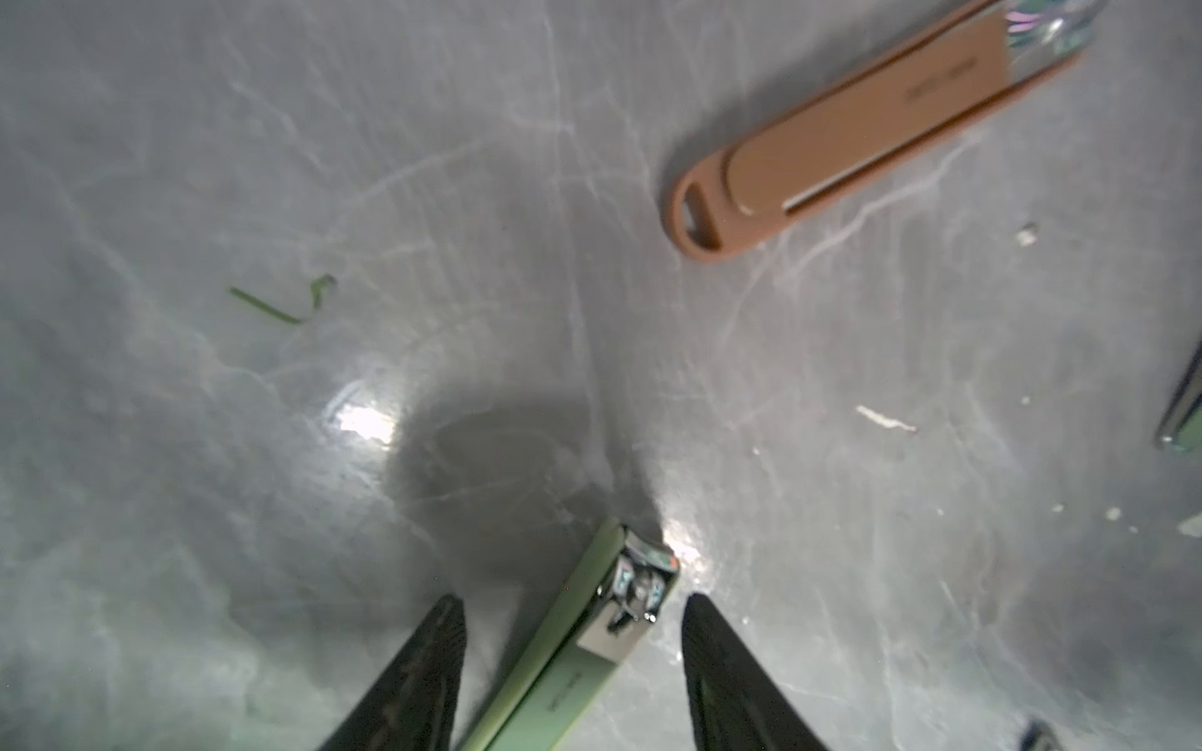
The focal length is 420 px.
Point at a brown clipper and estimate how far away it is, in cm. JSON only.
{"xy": [846, 136], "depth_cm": 8.0}
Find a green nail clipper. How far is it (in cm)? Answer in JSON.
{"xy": [565, 683], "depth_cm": 9.9}
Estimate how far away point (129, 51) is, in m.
0.07
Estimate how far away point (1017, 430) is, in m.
0.11
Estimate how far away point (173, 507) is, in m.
0.08
